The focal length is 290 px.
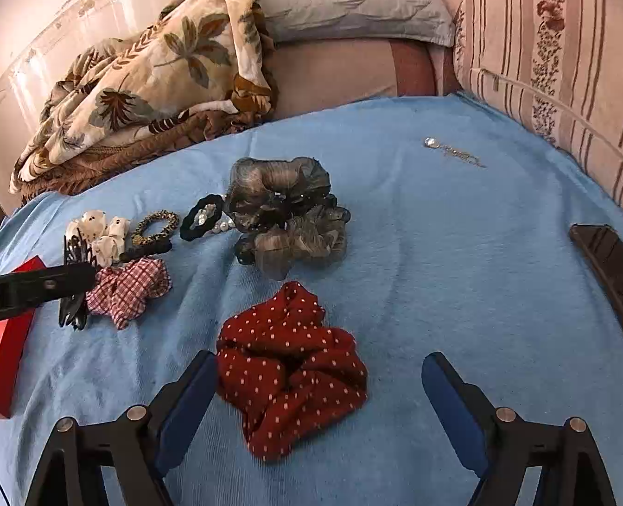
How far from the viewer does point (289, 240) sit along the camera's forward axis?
19.0cm

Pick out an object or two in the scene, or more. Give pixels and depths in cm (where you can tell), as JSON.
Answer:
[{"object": "striped cushion", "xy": [580, 48]}, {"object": "dark red dotted scrunchie", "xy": [290, 368], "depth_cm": 13.4}, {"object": "small silver chain", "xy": [453, 150]}, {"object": "grey pillow", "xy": [353, 2]}, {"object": "floral blanket", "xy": [154, 85], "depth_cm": 38.6}, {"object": "grey organza scrunchie", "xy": [288, 215], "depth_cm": 20.8}]

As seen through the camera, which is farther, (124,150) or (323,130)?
(124,150)

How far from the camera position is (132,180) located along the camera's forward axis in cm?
42.9

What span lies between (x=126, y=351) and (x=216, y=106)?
0.447 meters

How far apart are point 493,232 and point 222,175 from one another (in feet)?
1.039

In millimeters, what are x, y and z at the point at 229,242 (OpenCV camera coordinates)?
(-75, -11, 253)

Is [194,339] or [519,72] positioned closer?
[194,339]

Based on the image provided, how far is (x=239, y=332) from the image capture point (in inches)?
5.89

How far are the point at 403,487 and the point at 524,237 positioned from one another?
0.216 meters

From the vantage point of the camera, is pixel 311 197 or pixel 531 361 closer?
pixel 531 361

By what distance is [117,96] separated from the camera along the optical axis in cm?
37.8

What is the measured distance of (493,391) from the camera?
12.1cm

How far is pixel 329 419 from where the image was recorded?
0.400 feet

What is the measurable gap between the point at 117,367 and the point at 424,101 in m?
0.600

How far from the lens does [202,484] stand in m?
0.109

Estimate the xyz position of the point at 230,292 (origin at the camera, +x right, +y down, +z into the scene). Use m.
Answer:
(-0.062, 0.030, 0.209)

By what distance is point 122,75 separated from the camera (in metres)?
0.367
